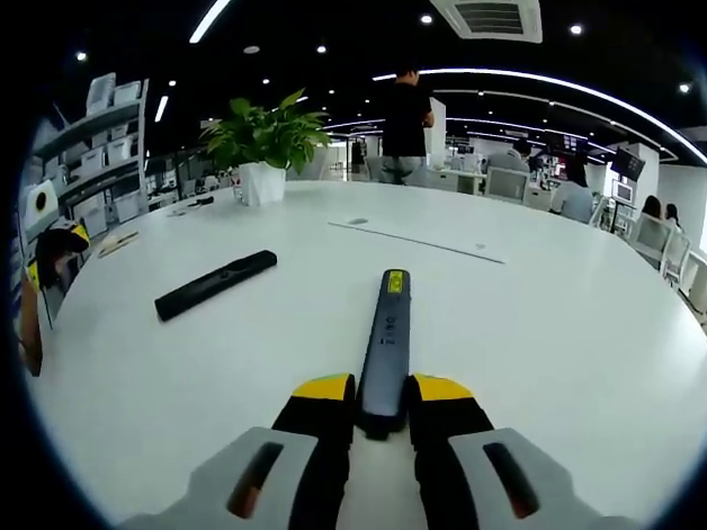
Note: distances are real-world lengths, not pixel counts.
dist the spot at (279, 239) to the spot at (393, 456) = 13 in
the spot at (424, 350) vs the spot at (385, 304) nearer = the spot at (424, 350)
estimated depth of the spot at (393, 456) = 3 in
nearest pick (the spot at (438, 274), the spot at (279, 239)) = the spot at (438, 274)
